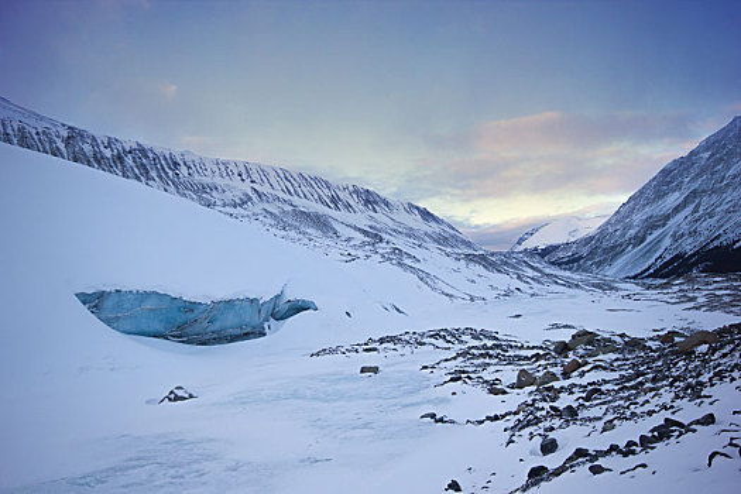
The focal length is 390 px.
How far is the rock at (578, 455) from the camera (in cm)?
459.4
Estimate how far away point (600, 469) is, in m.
3.808
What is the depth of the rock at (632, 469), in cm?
362.5
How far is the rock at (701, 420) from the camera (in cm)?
416.4
